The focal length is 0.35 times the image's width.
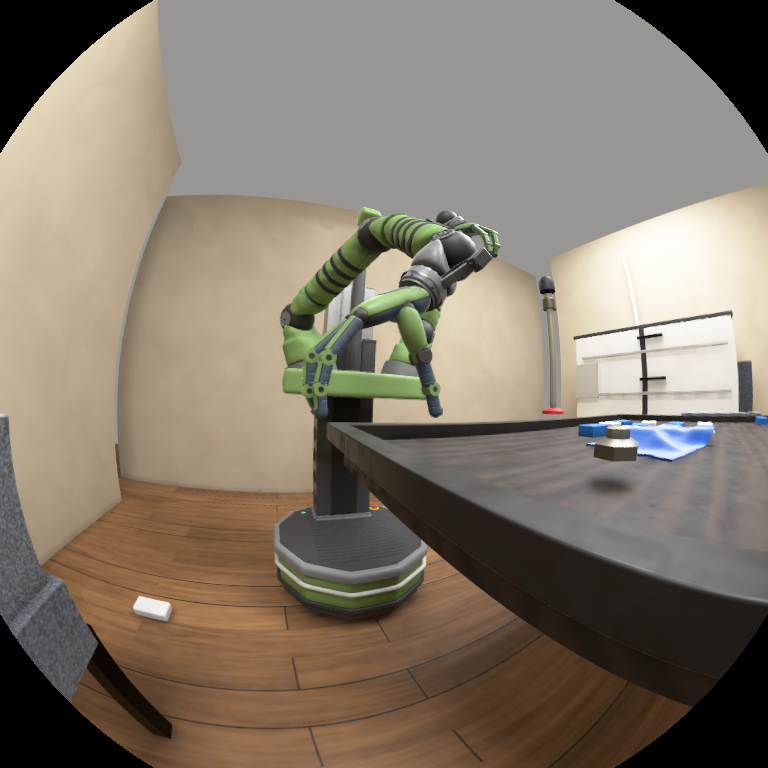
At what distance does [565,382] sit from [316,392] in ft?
10.219

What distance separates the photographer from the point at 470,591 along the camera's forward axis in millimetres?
850

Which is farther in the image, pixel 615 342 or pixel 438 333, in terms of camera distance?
pixel 438 333

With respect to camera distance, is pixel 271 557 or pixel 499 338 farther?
pixel 499 338

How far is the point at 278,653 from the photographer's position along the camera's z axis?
476mm

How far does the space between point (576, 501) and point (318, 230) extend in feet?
8.418

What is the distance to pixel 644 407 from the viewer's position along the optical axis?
4.180 feet

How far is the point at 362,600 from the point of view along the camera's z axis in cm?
67.9

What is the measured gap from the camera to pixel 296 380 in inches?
31.15

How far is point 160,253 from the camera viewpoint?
157.3cm

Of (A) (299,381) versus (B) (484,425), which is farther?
(A) (299,381)

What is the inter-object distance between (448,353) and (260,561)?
2.290 m

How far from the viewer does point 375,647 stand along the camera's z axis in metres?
0.561

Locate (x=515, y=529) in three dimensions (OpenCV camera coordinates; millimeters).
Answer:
(54, 60, 90)

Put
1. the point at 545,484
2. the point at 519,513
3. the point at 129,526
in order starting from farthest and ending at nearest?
the point at 129,526 > the point at 545,484 > the point at 519,513

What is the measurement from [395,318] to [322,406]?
129 millimetres

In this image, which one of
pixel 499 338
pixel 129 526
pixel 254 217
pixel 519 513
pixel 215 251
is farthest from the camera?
pixel 499 338

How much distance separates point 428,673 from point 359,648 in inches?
9.13

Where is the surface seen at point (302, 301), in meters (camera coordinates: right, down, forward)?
(-0.252, -0.255, 0.782)

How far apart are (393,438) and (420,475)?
0.351m

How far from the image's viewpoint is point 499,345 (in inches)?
112.00

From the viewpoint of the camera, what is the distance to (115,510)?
936 mm

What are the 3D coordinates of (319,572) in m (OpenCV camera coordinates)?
(-0.199, 0.581, 0.675)
